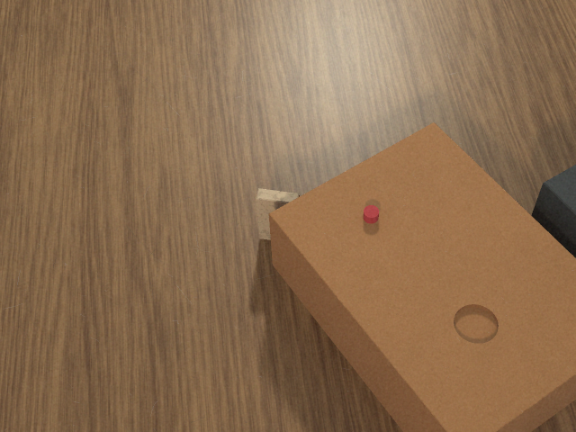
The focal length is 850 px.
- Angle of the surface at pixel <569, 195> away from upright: 90°
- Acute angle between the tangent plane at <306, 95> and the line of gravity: 90°
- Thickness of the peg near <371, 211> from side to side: 0.4 inches
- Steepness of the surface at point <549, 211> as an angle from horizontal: 90°
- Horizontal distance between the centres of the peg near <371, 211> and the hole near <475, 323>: 4.2 inches
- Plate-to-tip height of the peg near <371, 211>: 0.3 inches
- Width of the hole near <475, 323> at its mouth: 1.1 inches
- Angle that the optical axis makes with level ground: 55°
